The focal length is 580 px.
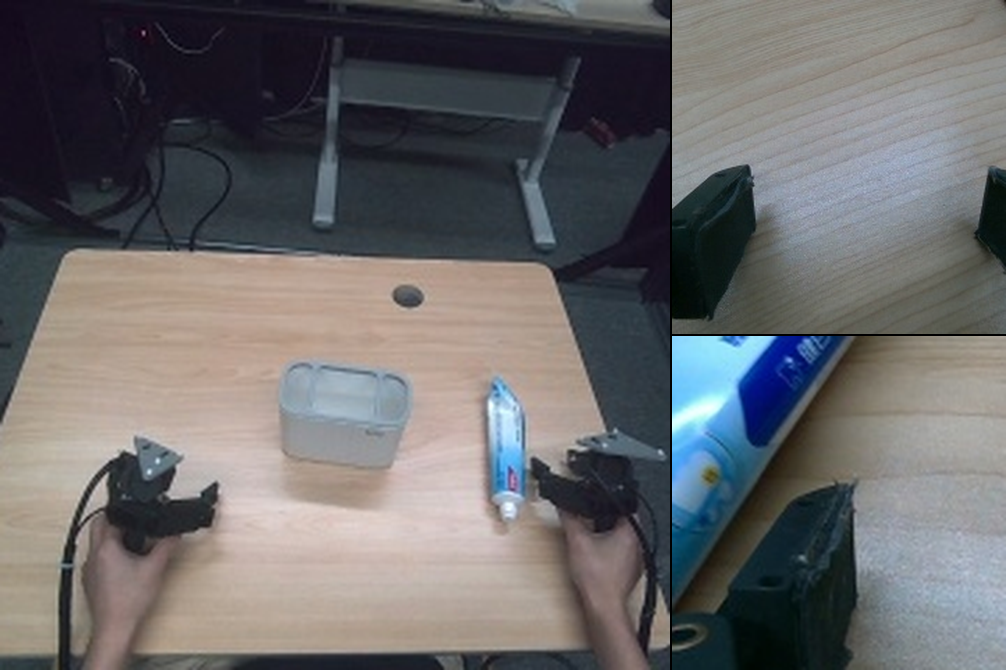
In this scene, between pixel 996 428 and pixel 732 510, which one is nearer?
pixel 732 510

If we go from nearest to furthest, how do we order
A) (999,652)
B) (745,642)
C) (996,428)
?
(745,642) < (999,652) < (996,428)

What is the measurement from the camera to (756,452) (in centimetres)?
10.2

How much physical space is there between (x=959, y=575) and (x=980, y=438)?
0.03 metres

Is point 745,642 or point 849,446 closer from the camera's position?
point 745,642

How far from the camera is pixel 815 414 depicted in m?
0.13

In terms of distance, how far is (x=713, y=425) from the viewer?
97 millimetres

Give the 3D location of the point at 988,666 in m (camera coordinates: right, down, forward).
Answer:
(0.027, 0.029, 0.100)

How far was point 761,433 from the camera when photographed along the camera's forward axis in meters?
0.10

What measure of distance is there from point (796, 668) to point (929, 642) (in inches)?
1.56

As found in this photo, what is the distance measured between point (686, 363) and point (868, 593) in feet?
0.17

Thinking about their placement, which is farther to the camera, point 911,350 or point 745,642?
point 911,350

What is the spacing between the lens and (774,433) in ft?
0.34

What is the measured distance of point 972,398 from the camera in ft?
0.43

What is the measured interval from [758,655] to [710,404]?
0.04 m

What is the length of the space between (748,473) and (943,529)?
4.0 cm

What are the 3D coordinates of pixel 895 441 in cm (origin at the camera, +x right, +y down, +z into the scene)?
(1.3, -1.3, 12.8)

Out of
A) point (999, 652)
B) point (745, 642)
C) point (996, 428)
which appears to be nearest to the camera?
point (745, 642)

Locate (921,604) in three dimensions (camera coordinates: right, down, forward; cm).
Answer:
(1.6, 1.9, 10.8)

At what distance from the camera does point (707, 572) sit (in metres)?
0.12

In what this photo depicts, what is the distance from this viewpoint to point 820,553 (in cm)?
7.9

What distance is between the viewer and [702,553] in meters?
0.10

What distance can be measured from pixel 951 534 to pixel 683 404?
0.05 meters
